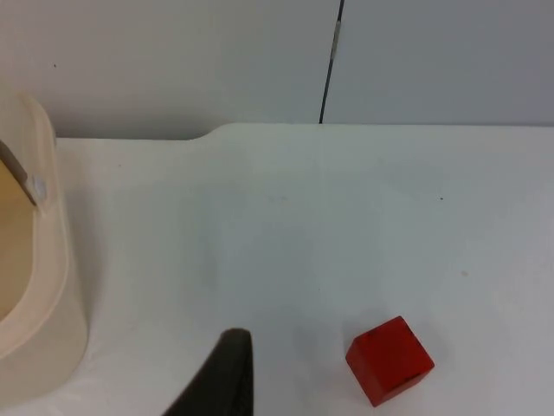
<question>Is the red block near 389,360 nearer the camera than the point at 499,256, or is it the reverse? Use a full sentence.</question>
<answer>Of the two, the red block near 389,360 and the point at 499,256, the one nearest the camera is the red block near 389,360.</answer>
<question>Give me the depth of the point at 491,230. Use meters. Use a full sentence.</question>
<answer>The point at 491,230 sits 0.584 m from the camera.</answer>
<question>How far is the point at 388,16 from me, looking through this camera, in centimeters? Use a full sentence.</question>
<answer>The point at 388,16 sits 53.5 cm from the camera.</answer>
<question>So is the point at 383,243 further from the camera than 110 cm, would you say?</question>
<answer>No</answer>
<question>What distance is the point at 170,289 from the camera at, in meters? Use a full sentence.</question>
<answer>The camera sees the point at 170,289 at a depth of 0.522 m.</answer>
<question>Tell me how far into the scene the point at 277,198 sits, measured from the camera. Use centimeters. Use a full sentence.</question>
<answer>From where the picture was taken, the point at 277,198 is about 59.3 cm away.</answer>
